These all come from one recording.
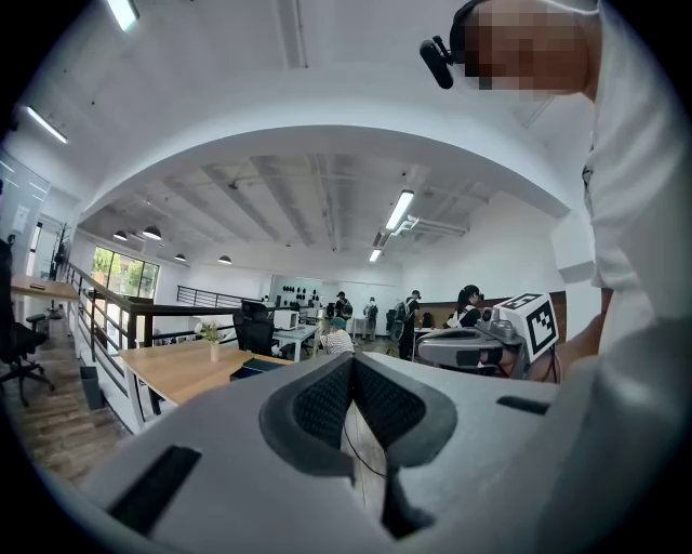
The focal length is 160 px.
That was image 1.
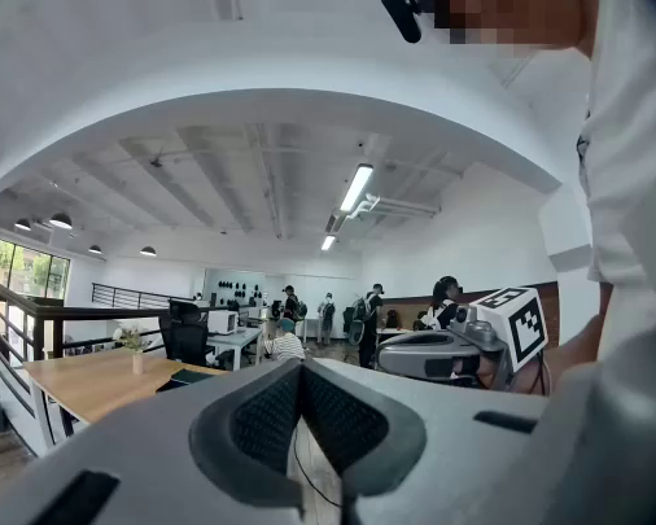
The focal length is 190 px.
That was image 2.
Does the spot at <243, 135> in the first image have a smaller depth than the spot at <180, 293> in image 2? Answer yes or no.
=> Yes.
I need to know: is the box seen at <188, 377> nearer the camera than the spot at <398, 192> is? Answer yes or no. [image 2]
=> Yes.
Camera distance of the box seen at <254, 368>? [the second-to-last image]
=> 0.8m.
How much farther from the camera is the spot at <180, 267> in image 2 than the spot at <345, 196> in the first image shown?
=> 1.7m.
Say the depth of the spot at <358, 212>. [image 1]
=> 4.0m.
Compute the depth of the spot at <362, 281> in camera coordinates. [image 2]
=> 6.0m.
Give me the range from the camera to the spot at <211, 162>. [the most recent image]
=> 3.0m.
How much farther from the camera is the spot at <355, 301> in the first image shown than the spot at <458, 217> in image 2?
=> 3.1m.
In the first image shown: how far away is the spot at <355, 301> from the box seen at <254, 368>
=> 5.1m.
